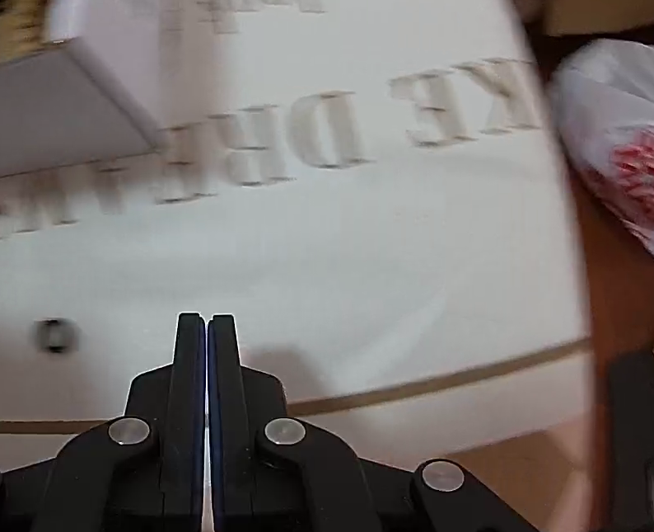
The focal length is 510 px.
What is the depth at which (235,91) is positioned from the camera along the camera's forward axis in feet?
0.563

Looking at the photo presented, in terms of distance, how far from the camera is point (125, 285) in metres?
0.162

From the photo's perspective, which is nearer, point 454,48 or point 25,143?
point 25,143

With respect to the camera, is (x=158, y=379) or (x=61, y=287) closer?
(x=158, y=379)

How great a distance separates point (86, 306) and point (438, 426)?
0.124m

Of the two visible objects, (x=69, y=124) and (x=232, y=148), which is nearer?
(x=69, y=124)

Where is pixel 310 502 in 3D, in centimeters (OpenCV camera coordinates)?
(-0.1, 3.4, 6.8)

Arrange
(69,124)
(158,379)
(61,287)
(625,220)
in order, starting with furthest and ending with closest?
(625,220), (61,287), (69,124), (158,379)

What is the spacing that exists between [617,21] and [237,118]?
2.037 ft

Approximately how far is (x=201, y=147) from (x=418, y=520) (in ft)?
0.458

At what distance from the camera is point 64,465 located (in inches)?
2.59

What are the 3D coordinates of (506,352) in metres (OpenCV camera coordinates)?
(0.058, 0.028, 0.154)

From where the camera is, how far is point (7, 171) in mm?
168

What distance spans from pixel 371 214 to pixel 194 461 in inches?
4.06

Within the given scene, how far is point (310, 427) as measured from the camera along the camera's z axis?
0.276 ft

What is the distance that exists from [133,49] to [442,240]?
0.379ft

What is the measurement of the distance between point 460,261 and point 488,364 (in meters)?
0.033

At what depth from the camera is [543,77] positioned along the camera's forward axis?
64.0 cm

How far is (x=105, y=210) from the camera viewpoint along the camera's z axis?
0.167m

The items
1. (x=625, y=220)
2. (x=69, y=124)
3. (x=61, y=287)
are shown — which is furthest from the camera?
(x=625, y=220)

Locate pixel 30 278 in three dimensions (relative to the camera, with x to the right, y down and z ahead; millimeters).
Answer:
(-107, 7, 164)

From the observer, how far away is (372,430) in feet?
0.499

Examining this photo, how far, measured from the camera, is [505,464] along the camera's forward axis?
0.486ft
